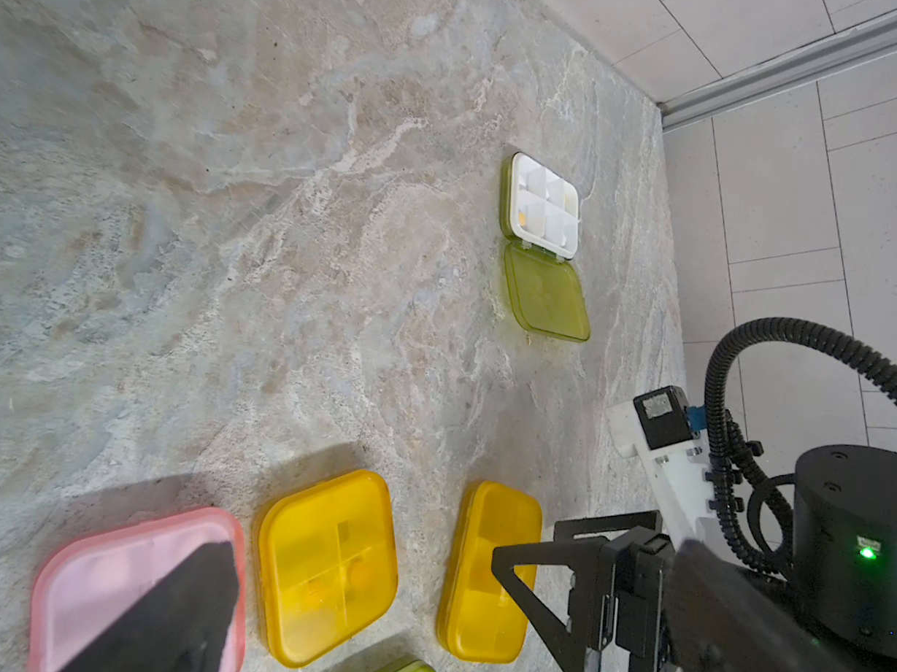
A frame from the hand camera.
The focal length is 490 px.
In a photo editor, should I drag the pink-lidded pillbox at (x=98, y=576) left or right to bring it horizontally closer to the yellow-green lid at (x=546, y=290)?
right

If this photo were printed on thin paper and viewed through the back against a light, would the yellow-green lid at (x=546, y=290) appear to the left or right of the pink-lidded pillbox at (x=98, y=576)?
left

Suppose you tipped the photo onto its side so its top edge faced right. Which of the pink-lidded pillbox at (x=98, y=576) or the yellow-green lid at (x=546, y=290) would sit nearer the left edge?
the pink-lidded pillbox

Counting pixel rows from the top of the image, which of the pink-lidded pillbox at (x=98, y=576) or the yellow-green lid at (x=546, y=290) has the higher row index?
the pink-lidded pillbox

